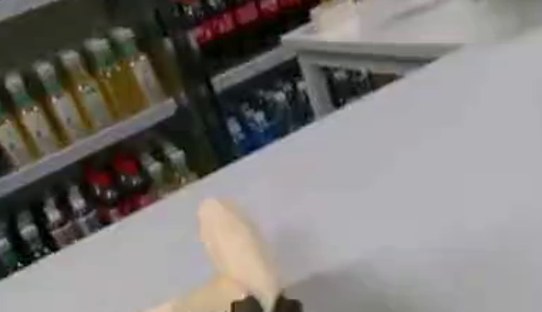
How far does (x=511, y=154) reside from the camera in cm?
38.3

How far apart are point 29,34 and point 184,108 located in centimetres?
54.6

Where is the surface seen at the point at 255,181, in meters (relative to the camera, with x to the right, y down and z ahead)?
(-0.017, 0.027, 0.478)

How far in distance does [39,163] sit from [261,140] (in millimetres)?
593

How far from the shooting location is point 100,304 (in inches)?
14.08

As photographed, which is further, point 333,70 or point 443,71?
point 333,70

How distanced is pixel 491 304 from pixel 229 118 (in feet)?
3.868

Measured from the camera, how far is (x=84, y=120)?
115.8cm

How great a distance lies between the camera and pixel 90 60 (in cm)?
118.0

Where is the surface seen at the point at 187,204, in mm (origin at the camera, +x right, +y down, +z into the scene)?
(-87, 50, 475)

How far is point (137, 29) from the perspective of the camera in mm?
1214

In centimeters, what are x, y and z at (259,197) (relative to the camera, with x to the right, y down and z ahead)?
(-1.2, 4.0, 44.5)

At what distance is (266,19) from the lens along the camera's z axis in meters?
1.350

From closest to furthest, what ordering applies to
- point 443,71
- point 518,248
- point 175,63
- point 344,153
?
1. point 518,248
2. point 344,153
3. point 443,71
4. point 175,63

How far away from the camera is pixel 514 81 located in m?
0.510

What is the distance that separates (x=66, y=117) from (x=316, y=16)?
643mm

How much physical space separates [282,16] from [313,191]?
1.043 metres

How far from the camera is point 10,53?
4.336 feet

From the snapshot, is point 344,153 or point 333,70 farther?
point 333,70

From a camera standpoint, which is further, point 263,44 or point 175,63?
point 263,44

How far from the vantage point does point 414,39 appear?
31.21 inches

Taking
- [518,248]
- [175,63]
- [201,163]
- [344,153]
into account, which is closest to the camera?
[518,248]

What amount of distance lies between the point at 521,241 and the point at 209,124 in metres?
0.968
